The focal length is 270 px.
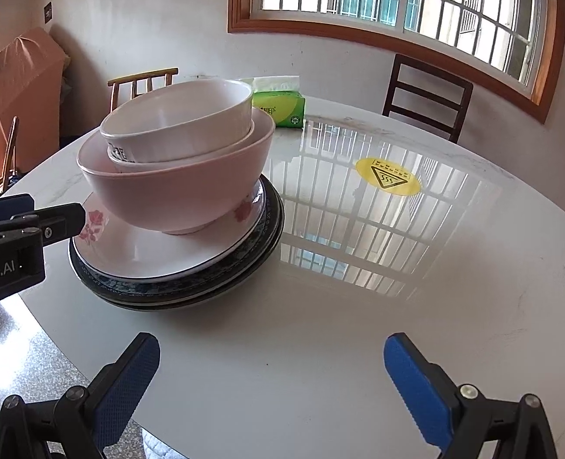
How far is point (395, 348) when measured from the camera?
3.61 inches

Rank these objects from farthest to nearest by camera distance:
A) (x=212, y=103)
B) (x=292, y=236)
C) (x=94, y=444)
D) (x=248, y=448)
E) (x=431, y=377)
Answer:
(x=292, y=236)
(x=212, y=103)
(x=248, y=448)
(x=431, y=377)
(x=94, y=444)

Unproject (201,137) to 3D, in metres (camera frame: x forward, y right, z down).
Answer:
(0.147, -0.047, -0.055)

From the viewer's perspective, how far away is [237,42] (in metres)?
1.071

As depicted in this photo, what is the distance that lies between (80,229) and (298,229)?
187 millimetres

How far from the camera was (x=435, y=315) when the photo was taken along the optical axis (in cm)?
19.4

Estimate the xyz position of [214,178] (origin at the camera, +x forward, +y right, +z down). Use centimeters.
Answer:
(14.9, -3.9, -3.0)

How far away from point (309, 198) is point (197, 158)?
162mm

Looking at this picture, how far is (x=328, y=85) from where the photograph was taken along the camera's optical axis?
1081 mm

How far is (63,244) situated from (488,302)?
451 mm

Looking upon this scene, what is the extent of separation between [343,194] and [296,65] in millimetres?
1045

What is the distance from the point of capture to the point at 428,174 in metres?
0.386

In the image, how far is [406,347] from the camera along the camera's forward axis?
8.6 centimetres

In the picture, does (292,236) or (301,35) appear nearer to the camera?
(292,236)

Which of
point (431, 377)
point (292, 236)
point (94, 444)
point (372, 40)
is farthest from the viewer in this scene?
point (372, 40)

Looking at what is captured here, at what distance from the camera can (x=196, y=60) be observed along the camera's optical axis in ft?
3.896

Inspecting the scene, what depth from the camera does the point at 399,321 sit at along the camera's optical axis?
18.9cm

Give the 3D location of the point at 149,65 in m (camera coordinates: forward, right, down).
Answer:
(1.270, -0.784, -1.031)

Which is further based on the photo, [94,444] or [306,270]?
[306,270]

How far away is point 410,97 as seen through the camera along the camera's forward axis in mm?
979

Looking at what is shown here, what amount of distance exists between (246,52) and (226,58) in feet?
0.371

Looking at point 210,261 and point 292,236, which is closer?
point 210,261

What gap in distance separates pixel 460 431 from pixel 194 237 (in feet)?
0.720
